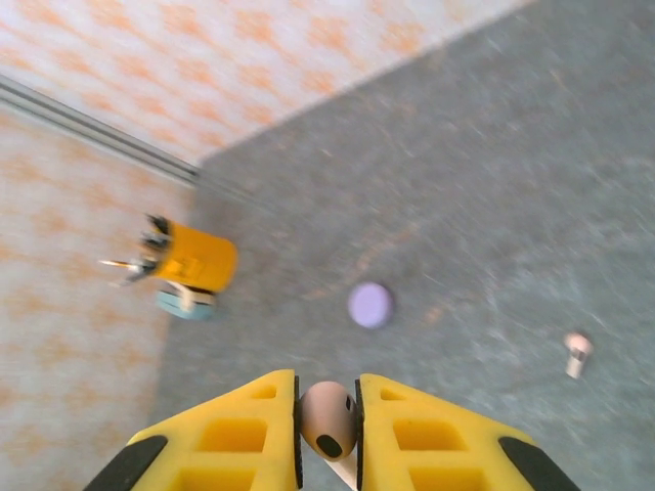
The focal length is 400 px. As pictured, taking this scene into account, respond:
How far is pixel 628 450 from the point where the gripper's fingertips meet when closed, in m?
0.302

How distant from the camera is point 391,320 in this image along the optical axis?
0.437 meters

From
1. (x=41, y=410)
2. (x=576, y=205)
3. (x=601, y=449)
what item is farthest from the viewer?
(x=41, y=410)

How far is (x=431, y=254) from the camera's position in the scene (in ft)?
1.404

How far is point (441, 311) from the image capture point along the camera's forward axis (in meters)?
0.401

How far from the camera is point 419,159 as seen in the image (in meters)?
0.475

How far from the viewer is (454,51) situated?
19.16 inches

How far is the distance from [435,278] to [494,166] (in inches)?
5.14

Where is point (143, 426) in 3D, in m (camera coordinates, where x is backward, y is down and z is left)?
(-0.764, 0.354, 0.362)

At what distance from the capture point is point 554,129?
1.246 ft

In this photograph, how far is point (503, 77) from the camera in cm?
43.2

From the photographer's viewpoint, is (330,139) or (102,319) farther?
(102,319)

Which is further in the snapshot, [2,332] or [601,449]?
[2,332]

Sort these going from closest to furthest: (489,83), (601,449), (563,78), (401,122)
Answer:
(601,449)
(563,78)
(489,83)
(401,122)

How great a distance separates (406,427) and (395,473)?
0.016m

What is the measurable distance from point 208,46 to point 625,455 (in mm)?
627

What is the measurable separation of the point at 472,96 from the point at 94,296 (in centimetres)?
71.1

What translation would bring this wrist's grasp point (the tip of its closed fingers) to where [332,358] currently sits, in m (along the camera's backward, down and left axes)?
(-0.382, 0.103, 0.000)

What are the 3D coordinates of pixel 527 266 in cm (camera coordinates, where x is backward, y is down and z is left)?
(-36.0, 2.2, -17.7)

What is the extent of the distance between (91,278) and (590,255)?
0.773 meters

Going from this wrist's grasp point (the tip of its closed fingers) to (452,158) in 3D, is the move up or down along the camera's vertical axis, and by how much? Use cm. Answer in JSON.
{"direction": "up", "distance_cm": 12.9}

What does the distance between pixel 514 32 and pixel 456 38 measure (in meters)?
0.073

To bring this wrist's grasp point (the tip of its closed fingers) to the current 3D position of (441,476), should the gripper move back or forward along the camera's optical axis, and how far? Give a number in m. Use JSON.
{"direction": "back", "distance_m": 0.035}

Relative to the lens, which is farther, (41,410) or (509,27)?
(41,410)

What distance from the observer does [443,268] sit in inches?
16.30

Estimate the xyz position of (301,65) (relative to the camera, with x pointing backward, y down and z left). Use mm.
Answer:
(-568, -251, 43)

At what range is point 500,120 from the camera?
1.375 ft
